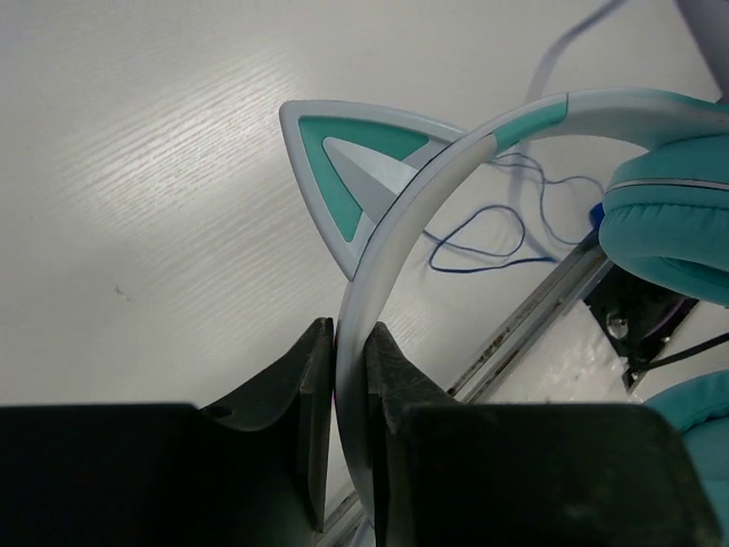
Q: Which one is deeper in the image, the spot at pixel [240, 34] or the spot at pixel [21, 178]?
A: spot at pixel [240, 34]
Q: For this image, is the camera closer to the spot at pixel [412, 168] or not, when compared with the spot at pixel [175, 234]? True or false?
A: True
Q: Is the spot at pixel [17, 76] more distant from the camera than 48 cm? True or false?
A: False
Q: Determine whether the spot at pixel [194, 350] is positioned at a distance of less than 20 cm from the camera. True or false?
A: False
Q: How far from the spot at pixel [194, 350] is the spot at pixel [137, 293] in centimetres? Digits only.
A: 4.7
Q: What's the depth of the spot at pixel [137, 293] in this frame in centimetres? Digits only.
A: 26.1
